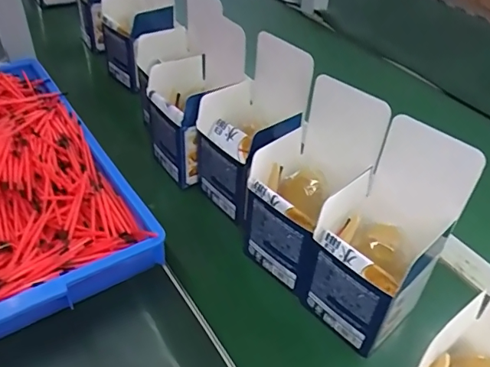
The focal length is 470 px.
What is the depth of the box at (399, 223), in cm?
40.7
